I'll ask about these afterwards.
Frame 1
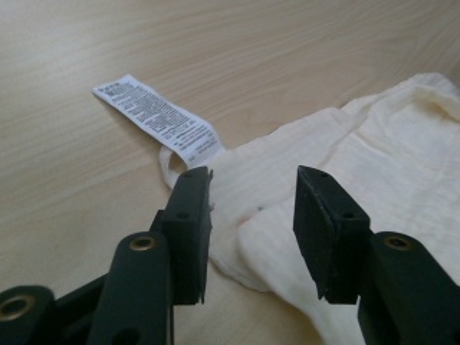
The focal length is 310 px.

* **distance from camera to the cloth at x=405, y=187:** 20.4 centimeters.
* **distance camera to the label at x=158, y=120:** 19.1 centimeters.
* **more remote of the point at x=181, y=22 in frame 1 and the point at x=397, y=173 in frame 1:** The point at x=181, y=22 in frame 1.
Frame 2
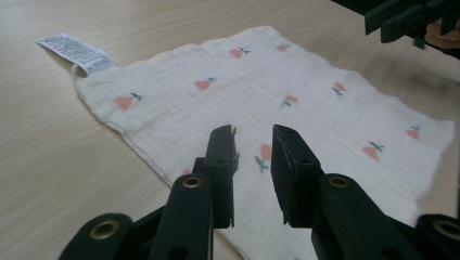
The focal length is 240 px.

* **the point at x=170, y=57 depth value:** 27.0 centimeters.
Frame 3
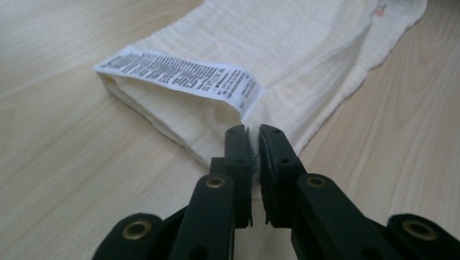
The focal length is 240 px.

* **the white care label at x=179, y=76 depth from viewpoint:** 12.2 centimeters.
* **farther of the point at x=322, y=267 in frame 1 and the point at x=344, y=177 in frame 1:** The point at x=344, y=177 in frame 1.
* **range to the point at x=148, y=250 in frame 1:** 6.7 centimeters.
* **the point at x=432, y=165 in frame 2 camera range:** 24.1 centimeters.
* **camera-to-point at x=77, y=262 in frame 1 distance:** 13.4 centimeters.
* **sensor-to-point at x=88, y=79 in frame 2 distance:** 22.2 centimeters.
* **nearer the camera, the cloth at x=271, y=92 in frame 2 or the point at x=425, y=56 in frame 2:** The cloth at x=271, y=92 in frame 2.
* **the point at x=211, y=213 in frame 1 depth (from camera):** 16.3 centimeters.
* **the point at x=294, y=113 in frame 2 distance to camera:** 25.2 centimeters.
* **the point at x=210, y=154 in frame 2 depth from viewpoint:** 8.2 centimeters.
